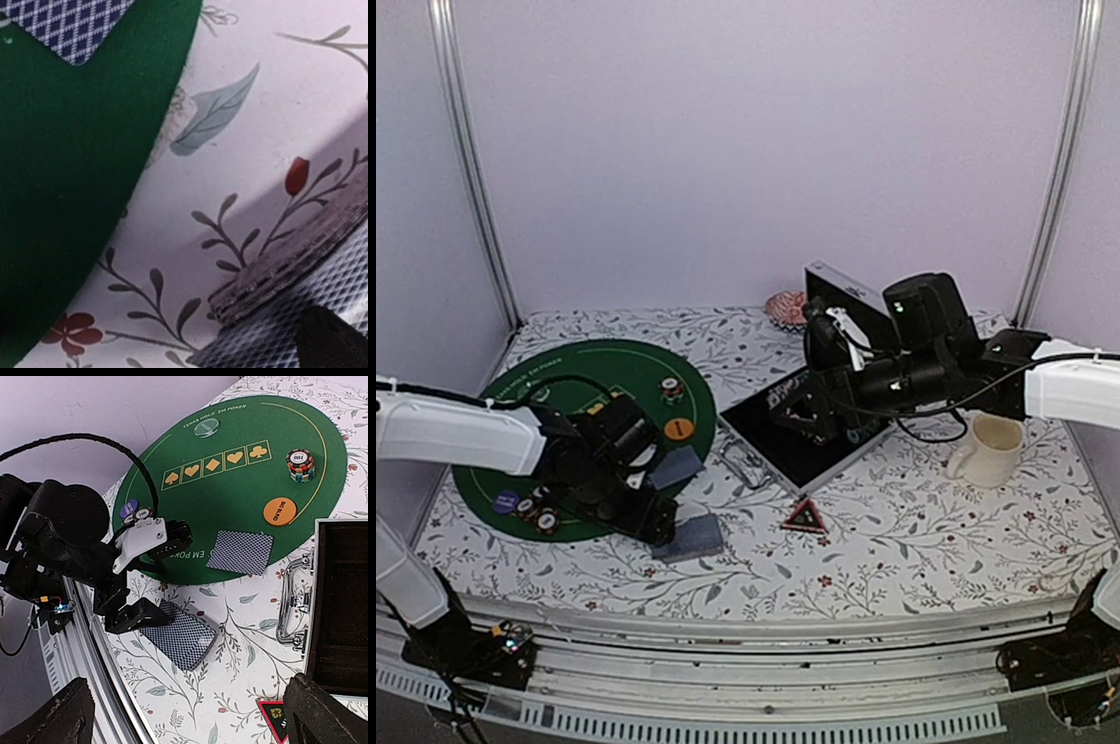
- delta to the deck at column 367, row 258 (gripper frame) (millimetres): 60 to the right, 21 up and 3 forward
